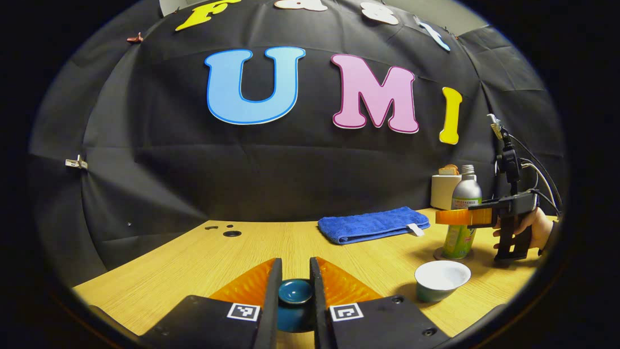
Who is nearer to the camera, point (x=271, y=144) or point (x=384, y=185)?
point (x=271, y=144)
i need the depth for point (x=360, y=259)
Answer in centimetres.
32.0 cm
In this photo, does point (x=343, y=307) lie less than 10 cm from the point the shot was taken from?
yes
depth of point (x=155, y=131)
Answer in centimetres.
42.7 cm
